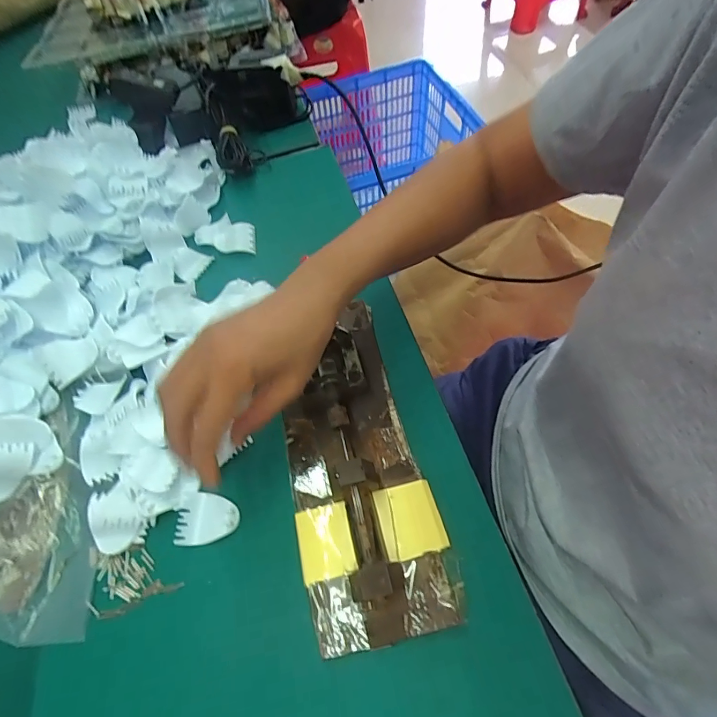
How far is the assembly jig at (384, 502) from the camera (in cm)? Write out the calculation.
Edges: (346, 308), (427, 635)
True size ~ 26.1 cm
Apparent size = sqrt((427 - 346)**2 + (635 - 308)**2) = 337 px
Focal length ~ 420 px
Depth = focal length * true size / apparent size = 420 * 26.1 / 337 = 32.5 cm
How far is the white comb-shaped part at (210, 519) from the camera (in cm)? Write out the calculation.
Edges: (177, 518), (240, 518)
True size ~ 5.0 cm
Apparent size = 240 - 177 = 63 px
Depth = focal length * true size / apparent size = 420 * 5.0 / 63 = 33.3 cm
